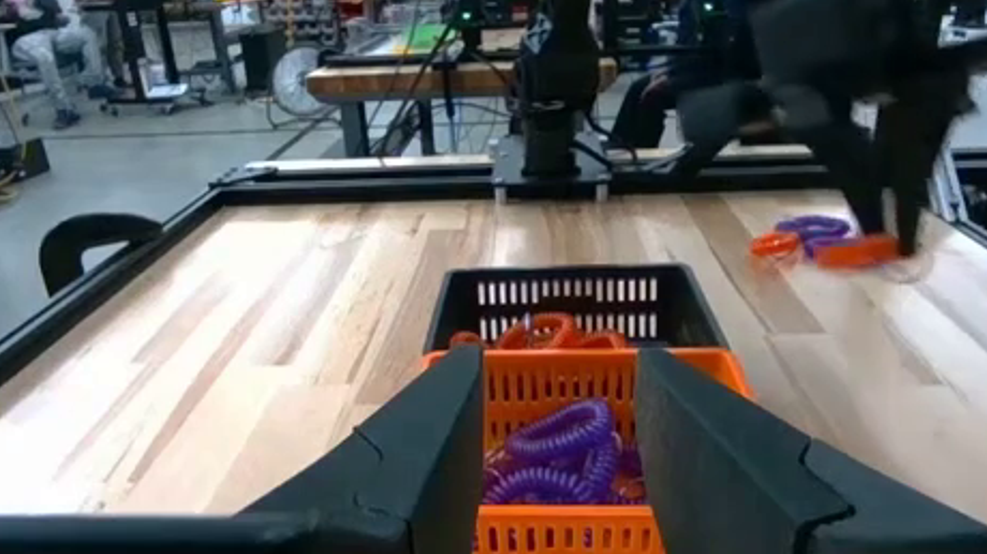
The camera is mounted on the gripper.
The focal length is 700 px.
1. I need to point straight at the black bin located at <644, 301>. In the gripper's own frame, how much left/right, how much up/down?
right by 7.7cm and down by 12.5cm
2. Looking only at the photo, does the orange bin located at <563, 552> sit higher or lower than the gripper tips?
lower
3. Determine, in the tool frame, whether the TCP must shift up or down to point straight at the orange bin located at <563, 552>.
down
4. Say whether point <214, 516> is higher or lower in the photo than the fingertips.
lower
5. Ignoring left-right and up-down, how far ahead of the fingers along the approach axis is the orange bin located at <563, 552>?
11.8cm
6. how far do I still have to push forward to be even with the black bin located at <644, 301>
32.3cm
